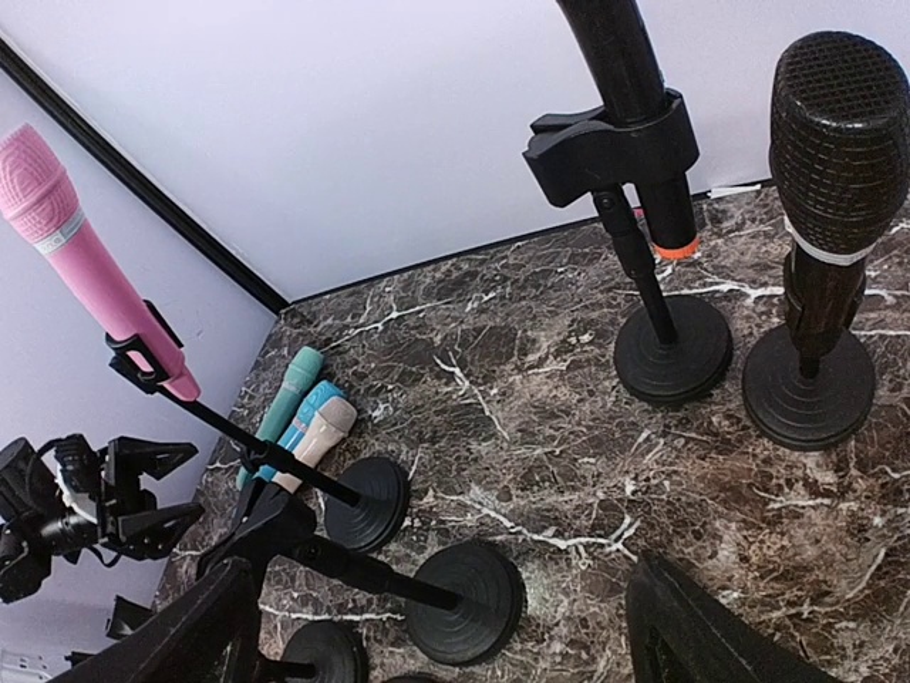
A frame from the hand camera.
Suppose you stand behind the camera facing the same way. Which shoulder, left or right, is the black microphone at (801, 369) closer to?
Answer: right
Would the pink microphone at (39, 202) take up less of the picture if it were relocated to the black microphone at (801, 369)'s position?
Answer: yes
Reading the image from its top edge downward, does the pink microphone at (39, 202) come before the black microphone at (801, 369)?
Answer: yes
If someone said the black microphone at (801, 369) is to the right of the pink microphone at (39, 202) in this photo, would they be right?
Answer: yes
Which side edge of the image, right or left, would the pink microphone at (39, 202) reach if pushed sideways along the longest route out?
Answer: right
